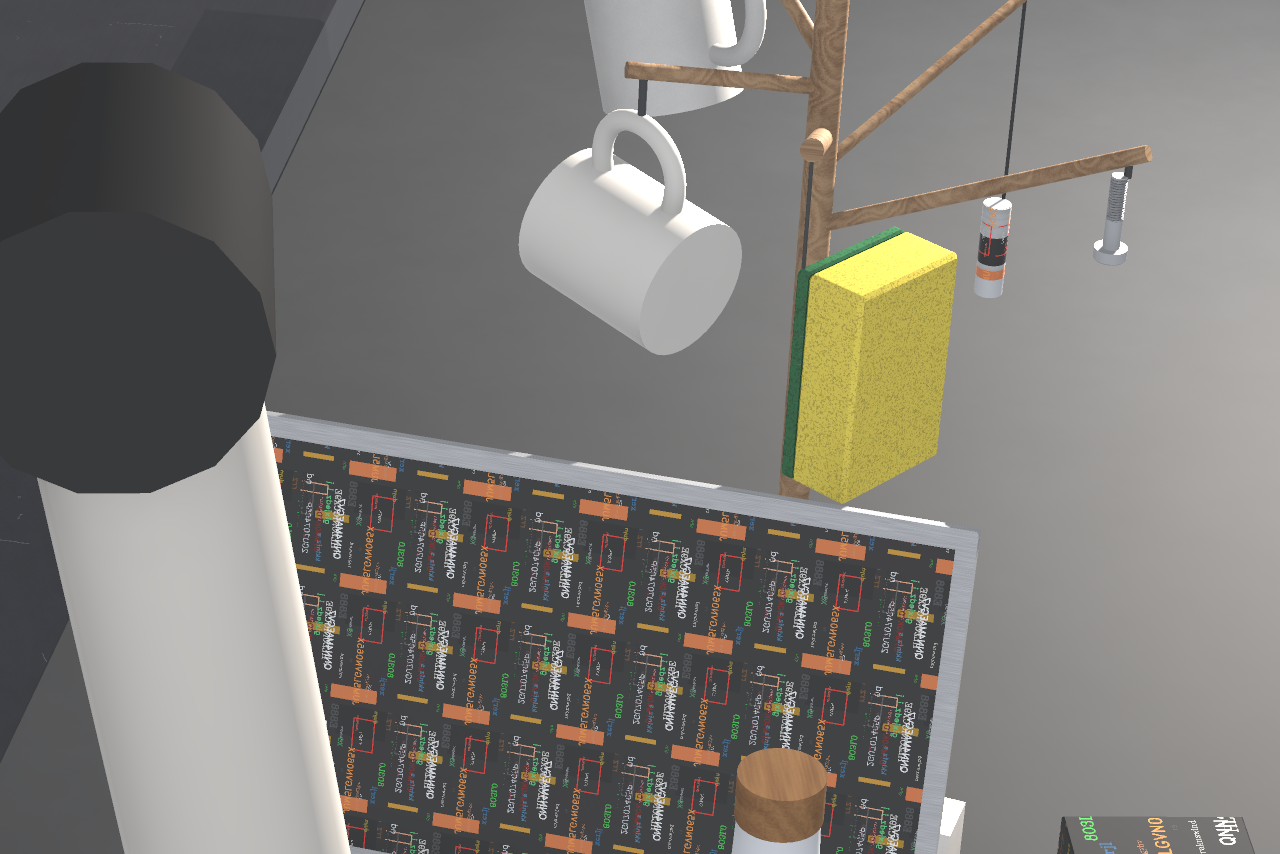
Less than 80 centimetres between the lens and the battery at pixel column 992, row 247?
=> No
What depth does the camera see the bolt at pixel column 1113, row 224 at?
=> Somewhere near 155 centimetres.
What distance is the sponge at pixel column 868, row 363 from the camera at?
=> It's 150 centimetres away.
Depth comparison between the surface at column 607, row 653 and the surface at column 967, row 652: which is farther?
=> I think the surface at column 967, row 652.
